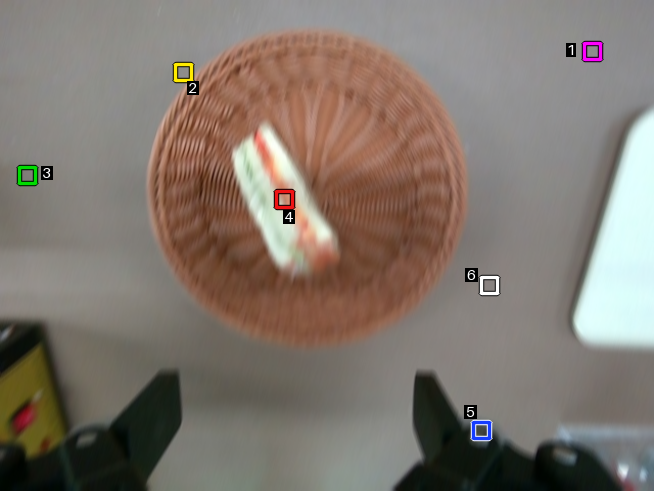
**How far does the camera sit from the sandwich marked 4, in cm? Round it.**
32

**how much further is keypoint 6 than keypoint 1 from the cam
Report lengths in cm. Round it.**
8

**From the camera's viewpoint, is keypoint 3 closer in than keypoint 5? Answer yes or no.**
no

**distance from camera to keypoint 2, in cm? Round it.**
38

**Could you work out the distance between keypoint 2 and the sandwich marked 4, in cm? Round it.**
18

